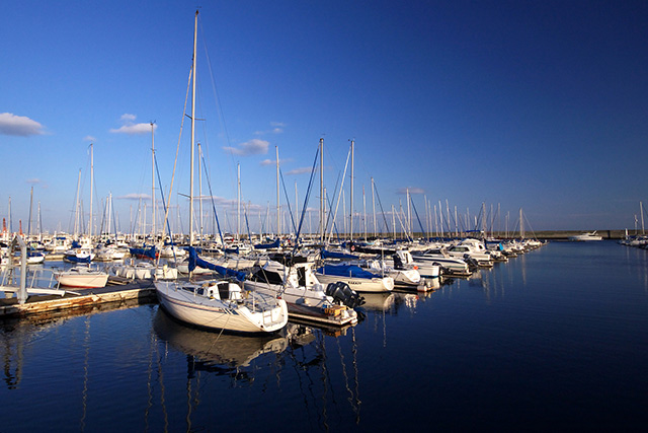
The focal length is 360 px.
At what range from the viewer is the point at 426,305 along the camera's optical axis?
23.0m

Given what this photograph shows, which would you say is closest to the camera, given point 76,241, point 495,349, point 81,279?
point 495,349

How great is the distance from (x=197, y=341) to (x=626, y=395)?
14791 millimetres

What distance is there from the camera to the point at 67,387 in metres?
10.8

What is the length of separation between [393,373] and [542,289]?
2230cm

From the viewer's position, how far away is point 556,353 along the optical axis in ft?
44.9

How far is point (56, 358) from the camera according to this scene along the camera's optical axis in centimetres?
1330

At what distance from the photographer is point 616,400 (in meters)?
10.0

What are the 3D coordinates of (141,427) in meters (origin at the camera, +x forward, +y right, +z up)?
(8.78, -4.44, -5.12)

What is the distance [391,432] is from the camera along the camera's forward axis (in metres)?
8.43

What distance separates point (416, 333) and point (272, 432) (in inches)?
392

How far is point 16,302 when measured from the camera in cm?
1948

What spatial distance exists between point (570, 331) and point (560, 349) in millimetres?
3325

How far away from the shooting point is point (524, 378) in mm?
11367

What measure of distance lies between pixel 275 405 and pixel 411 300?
54.5 ft

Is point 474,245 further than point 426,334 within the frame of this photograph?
Yes

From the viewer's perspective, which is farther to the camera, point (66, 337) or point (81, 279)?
point (81, 279)

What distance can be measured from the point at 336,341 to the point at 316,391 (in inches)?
196

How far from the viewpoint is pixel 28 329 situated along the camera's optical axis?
55.9 feet

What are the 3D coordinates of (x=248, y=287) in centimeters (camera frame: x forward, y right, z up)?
(2133, -445, -419)

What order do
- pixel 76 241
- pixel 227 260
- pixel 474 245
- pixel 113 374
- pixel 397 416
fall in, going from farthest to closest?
pixel 76 241, pixel 474 245, pixel 227 260, pixel 113 374, pixel 397 416

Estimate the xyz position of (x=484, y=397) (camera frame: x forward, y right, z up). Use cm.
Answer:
(1016, 452, -507)

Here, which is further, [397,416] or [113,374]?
[113,374]
